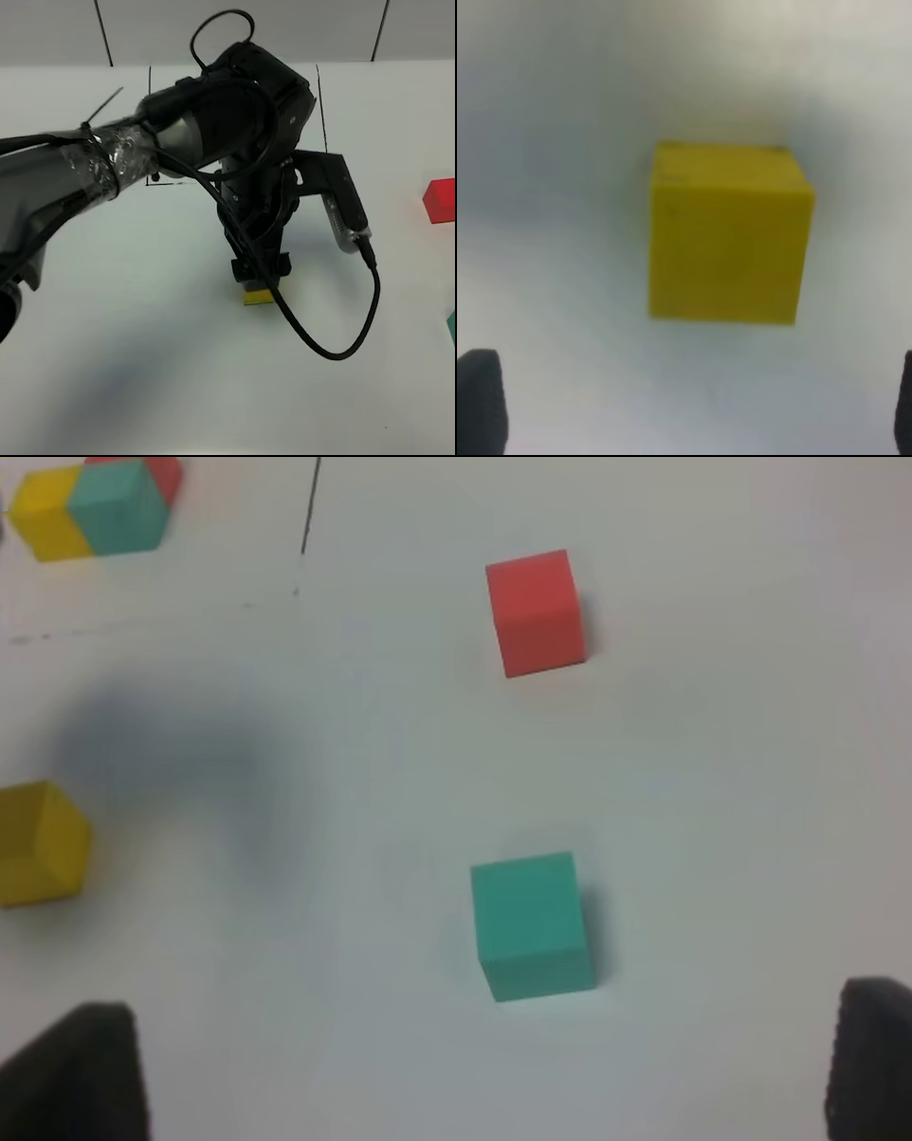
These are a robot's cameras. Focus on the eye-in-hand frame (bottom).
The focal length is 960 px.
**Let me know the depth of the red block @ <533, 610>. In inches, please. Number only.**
17.6

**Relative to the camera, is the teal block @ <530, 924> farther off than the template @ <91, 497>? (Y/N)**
N

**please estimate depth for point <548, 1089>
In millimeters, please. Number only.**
345

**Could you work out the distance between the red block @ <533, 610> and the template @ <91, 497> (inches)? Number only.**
11.4

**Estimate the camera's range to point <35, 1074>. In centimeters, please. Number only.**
9.6

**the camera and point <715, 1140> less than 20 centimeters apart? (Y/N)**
N

